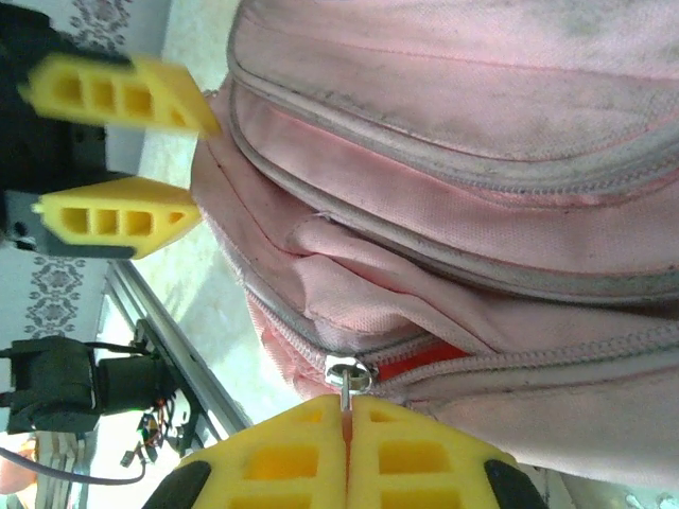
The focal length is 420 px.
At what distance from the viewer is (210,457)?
65 millimetres

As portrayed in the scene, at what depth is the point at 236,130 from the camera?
17.6 centimetres

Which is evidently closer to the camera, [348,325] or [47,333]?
[348,325]

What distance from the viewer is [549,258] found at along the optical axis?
101mm

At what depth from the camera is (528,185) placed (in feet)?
0.344

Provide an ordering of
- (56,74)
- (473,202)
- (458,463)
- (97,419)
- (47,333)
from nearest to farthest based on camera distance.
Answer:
1. (458,463)
2. (473,202)
3. (56,74)
4. (97,419)
5. (47,333)

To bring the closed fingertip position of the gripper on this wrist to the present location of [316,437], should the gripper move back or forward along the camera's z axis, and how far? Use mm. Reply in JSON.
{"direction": "back", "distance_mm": 22}

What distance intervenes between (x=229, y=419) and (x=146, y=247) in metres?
0.249

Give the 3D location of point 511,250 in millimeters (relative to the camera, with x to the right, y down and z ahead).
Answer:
(44, -2, 107)

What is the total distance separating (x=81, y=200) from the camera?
163 mm

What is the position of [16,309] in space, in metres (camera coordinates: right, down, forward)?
(-0.503, 0.078, 0.642)

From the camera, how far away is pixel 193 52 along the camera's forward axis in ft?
1.659

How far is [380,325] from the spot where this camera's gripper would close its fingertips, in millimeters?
30

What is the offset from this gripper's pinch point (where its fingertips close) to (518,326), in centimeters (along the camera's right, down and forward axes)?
(4.5, -1.8, 1.3)

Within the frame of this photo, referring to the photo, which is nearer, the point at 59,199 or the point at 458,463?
the point at 458,463

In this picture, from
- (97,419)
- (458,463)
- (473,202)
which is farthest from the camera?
(97,419)

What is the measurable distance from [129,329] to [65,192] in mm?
489

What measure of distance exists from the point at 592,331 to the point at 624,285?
1.3 centimetres

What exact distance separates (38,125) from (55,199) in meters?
0.038

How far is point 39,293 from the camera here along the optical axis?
0.656m

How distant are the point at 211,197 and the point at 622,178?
0.465ft

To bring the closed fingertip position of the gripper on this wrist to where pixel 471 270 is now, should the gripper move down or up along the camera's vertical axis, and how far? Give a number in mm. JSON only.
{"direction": "up", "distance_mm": 32}

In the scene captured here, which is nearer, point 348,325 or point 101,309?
point 348,325

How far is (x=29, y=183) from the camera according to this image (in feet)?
0.569

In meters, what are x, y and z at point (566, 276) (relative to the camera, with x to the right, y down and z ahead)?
(0.054, 0.004, 0.099)

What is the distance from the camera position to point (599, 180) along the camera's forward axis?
9.5 centimetres
